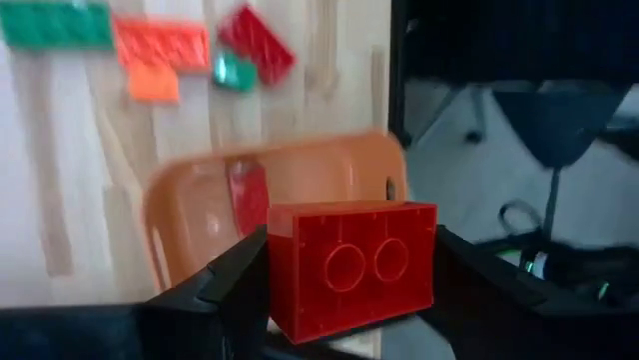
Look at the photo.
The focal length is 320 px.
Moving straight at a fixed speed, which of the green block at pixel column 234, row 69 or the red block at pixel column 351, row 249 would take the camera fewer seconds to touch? the red block
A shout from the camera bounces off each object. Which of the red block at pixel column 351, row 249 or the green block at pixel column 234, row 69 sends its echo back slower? the green block
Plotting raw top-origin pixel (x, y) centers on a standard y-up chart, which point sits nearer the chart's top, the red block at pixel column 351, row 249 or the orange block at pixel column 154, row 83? the red block
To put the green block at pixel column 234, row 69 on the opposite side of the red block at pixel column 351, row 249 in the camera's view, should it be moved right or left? right
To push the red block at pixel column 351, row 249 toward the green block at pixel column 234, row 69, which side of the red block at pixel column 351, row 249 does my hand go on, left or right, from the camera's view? right
